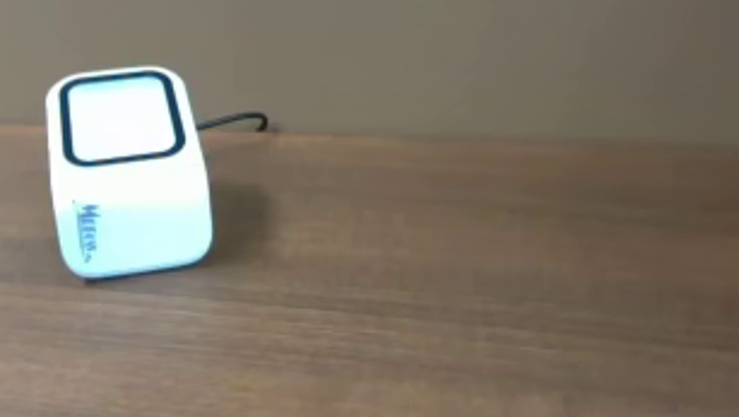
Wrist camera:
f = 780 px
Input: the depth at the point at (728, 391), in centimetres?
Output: 38.9
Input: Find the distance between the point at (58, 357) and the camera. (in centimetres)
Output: 38.1
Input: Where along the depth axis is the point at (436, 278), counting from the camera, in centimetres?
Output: 45.8
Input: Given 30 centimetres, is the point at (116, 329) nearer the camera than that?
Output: Nope.
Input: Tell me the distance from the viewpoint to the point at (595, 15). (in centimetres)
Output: 58.0
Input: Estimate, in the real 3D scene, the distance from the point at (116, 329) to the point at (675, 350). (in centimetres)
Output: 28.2
